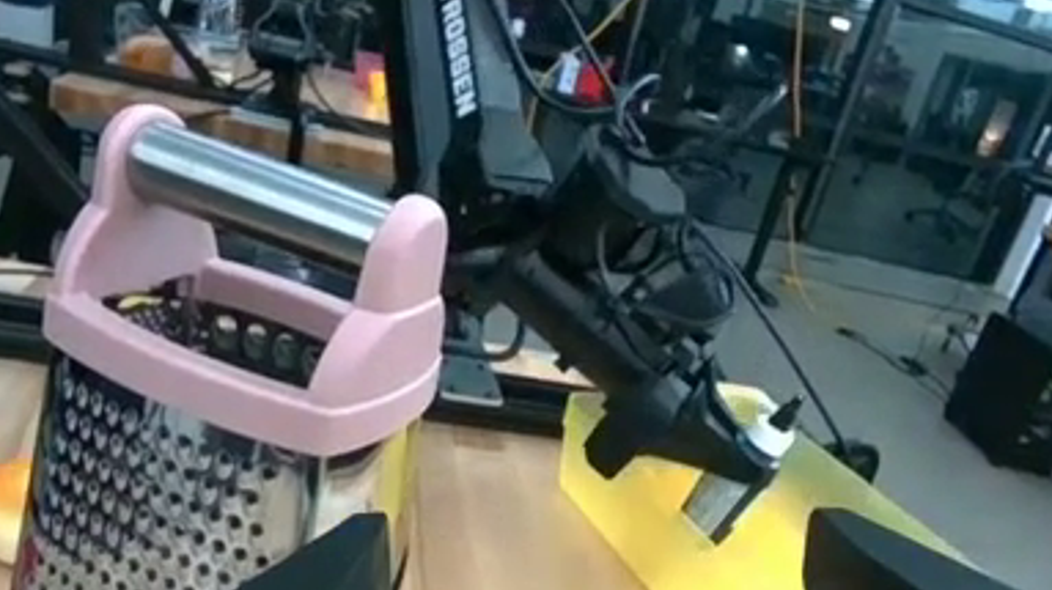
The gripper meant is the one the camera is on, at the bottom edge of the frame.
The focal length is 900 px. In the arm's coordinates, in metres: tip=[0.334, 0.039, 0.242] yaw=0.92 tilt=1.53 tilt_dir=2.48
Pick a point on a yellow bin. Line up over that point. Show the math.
Yellow bin: pixel (723, 588)
Spot straight below the gripper: below the image
Error right in the image ≈ 0.145 m
Error up in the image ≈ 0.339 m
Image right, in the arm's axes = (cos(yaw), sin(yaw)) = (cos(0.92), sin(0.92)) = (0.606, 0.796)
Image up, in the arm's axes = (-sin(yaw), cos(yaw)) = (-0.796, 0.606)
Move = error right * image right + error up * image up = 0.145 * (0.606, 0.796) + 0.339 * (-0.796, 0.606) = (-0.182, 0.321) m
New position = tip + move = (0.334, 0.039) + (-0.182, 0.321) = (0.152, 0.360) m
Length of the move = sqrt((-0.182)^2 + 0.321^2) = 0.369 m
Lined up before moving (within 0.02 m)? 0.369 >= 0.02, so no
